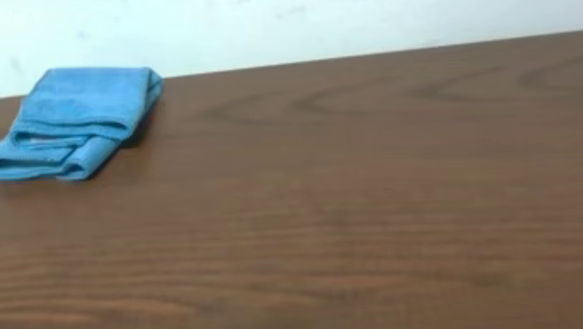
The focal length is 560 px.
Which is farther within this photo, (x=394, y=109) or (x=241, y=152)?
(x=394, y=109)

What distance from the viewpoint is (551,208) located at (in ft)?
1.262

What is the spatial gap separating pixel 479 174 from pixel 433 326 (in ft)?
0.511

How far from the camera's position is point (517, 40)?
631mm

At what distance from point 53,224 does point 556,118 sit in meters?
0.413

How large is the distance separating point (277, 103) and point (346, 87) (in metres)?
0.072

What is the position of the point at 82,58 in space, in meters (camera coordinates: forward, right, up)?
(0.626, -0.240, 0.121)

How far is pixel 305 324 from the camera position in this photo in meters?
0.307

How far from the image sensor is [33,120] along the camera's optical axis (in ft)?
1.526

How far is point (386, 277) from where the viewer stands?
13.27 inches

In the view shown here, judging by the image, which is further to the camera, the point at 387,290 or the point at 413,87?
the point at 413,87

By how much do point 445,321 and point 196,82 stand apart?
390 mm

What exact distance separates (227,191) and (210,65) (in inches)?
10.16

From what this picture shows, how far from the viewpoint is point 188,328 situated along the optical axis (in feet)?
1.009

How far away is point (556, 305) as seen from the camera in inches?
12.32

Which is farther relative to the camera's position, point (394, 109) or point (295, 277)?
point (394, 109)

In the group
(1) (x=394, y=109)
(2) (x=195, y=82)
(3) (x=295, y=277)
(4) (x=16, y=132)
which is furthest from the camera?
(2) (x=195, y=82)

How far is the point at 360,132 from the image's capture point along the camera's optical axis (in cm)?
48.7

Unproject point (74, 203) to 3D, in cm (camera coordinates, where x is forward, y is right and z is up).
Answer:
(42.1, -17.2, -3.1)

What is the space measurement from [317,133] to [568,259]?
219 mm

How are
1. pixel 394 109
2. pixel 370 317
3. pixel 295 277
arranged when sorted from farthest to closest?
pixel 394 109, pixel 295 277, pixel 370 317

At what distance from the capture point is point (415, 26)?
0.635 m

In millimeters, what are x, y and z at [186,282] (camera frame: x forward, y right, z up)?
(340, -66, -74)
